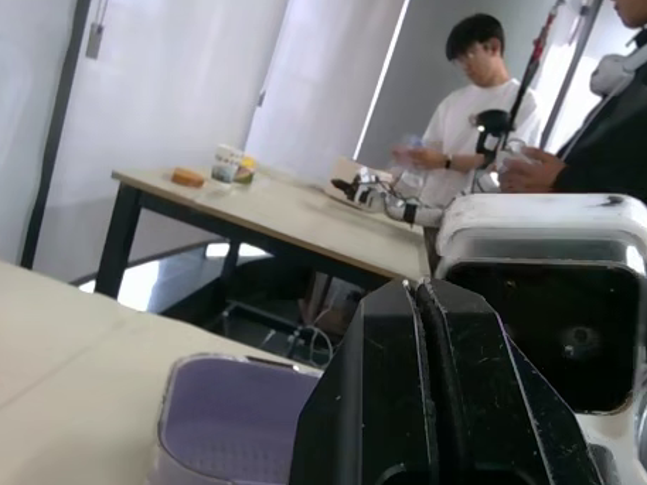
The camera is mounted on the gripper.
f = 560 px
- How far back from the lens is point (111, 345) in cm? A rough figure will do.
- approx. 56 centimeters
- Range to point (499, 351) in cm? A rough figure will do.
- approx. 7 centimeters
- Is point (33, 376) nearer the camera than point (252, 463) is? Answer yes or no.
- no
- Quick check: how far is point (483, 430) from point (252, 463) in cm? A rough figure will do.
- approx. 38 centimeters
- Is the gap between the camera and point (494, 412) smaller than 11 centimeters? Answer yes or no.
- yes
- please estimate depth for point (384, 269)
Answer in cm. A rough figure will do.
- approx. 124 centimeters
